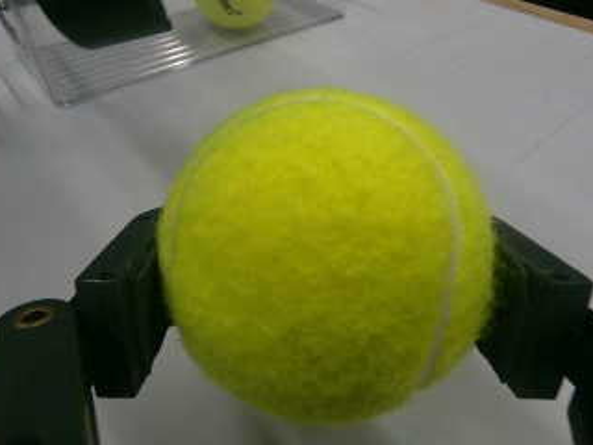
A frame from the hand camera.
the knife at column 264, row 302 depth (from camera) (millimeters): not found
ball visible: yes
